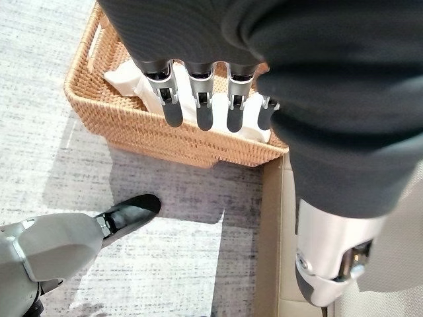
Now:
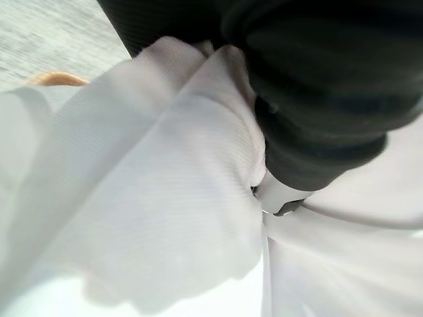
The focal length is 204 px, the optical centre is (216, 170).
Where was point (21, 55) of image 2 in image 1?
out of view
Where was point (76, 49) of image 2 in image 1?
out of view
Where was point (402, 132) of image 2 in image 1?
out of view
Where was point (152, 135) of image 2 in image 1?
out of view
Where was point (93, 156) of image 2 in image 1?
out of view
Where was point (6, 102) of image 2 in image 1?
out of view
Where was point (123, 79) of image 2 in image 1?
out of view
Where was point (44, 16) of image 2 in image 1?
out of view
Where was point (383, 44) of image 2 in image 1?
out of view
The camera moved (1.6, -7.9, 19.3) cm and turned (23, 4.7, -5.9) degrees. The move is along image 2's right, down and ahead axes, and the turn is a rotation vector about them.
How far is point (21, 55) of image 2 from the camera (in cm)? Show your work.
Same point in image 1: out of view, so can't triangulate
Depth ≈ 52.6 cm
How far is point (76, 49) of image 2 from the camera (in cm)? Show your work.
Same point in image 1: out of view, so can't triangulate
Depth ≈ 62.1 cm
